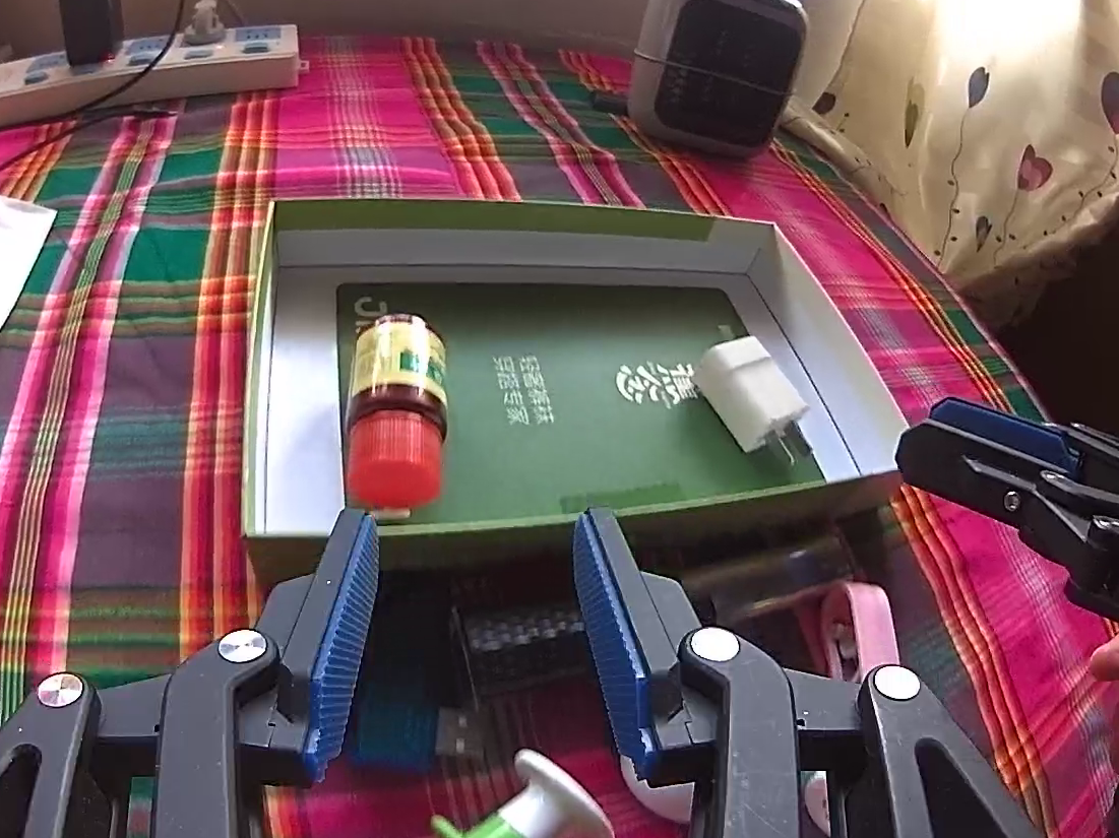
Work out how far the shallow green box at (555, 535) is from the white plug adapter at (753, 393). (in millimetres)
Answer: 112 mm
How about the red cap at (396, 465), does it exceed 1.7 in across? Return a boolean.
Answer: false
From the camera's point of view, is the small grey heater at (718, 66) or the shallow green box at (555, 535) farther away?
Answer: the small grey heater
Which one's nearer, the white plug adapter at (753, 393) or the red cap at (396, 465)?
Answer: the red cap
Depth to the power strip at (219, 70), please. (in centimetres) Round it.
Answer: 36 cm
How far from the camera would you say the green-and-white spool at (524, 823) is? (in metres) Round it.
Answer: 0.11 m
